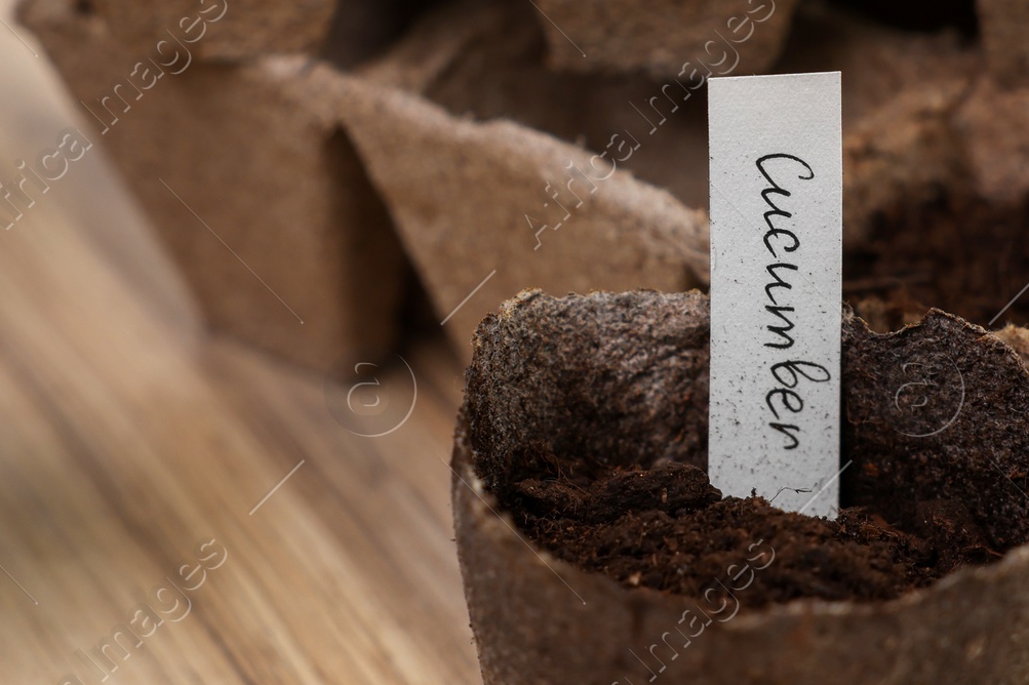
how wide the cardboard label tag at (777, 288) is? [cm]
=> Approximately 1.2 cm
